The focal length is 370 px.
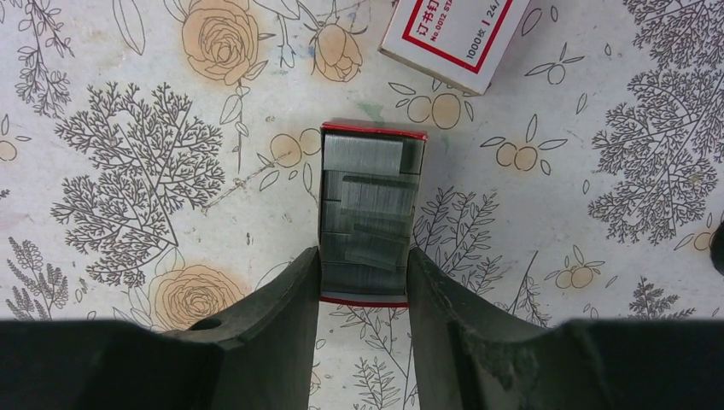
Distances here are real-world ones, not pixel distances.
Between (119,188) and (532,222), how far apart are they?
163mm

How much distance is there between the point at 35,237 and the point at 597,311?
0.784 ft

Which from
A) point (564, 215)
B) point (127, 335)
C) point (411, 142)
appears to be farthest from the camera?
point (564, 215)

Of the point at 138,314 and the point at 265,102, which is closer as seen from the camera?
the point at 265,102

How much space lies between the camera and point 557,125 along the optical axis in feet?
0.46

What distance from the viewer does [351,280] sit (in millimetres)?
138

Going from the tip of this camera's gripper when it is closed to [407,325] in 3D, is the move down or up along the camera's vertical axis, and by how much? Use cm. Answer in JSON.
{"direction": "down", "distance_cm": 3.3}

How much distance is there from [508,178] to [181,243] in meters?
0.13

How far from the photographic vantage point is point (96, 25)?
12.3 centimetres

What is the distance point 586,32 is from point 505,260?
0.09 m

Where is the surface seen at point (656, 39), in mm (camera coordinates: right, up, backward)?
(104, 61, -130)

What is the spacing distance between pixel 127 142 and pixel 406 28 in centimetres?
10.7

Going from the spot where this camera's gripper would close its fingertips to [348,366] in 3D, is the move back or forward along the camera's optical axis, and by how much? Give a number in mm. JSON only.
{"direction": "forward", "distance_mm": 20}

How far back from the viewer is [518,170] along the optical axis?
144mm

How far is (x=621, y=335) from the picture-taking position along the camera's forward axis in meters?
0.03

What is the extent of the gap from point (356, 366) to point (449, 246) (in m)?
0.07

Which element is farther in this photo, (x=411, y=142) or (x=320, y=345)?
(x=320, y=345)

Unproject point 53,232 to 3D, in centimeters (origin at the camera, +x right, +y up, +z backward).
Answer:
(-12.4, -0.9, -14.5)

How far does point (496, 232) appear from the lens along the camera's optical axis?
5.96 inches

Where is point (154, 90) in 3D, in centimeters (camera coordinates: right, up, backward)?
(-7.5, 4.2, -13.0)

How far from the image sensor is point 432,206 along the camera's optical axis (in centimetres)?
14.7

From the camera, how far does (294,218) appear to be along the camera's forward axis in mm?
146

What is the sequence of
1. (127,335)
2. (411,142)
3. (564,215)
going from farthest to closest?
(564,215) > (411,142) > (127,335)

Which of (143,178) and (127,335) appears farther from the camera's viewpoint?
(143,178)

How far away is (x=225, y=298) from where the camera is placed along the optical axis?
156mm

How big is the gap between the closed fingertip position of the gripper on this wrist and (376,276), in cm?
1.5

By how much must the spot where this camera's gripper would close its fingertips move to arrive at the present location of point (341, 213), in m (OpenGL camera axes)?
(-0.008, 0.017, 0.019)
